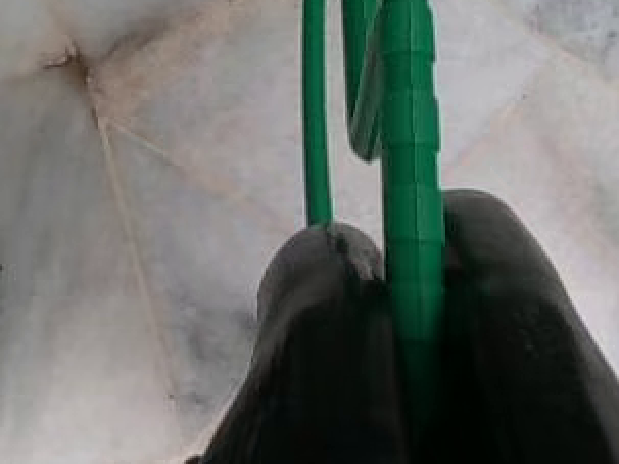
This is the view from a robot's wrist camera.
**How far are the surface at (25, 309) and the surface at (92, 111) from each other?
1: 30.5 centimeters
2: 16.0 centimeters
3: 58.1 centimeters
4: 110.6 centimeters**
2

**Looking at this photo, what's the depth of the surface at (609, 35)?
1: 35.2 centimeters
2: 11.1 centimeters
3: 62.8 centimeters
4: 19.8 centimeters**
3

**how much further back is the surface at (92, 111) compared to the surface at (427, 342)
1: 31.3 centimeters
2: 54.8 centimeters**
2

**Camera distance of the surface at (152, 37)?
1: 16.5 centimeters
2: 61.9 centimeters
3: 8.6 centimeters
4: 32.0 centimeters**
2

**Guess how far the surface at (33, 70) is from the lens.
1: 32.7 centimeters
2: 116.9 centimeters
3: 61.8 centimeters**
3

**If I'm looking through this camera, how far away is the surface at (25, 309)?
1: 103.8 centimeters
2: 37.9 centimeters
3: 22.9 centimeters
4: 62.7 centimeters**
4

